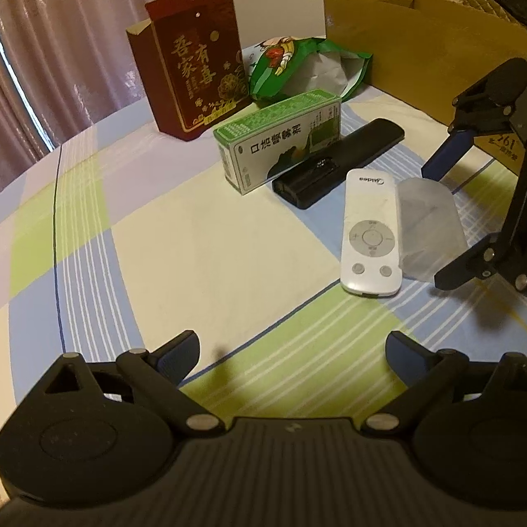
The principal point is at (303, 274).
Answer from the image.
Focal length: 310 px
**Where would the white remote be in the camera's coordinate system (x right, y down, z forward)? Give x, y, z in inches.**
(2.0, -0.5, 7.7)

